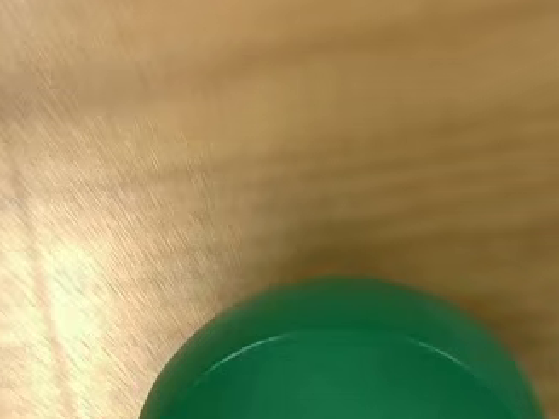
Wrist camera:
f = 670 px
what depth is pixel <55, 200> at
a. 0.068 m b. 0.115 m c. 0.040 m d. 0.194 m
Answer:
b. 0.115 m
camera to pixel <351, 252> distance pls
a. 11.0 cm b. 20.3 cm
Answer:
a. 11.0 cm
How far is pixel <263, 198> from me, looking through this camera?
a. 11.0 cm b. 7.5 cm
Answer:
a. 11.0 cm
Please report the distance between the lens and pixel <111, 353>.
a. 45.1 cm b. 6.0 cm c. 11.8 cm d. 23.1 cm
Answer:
c. 11.8 cm
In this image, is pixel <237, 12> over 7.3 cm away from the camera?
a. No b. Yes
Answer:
b. Yes
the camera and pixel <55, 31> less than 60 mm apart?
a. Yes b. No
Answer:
b. No
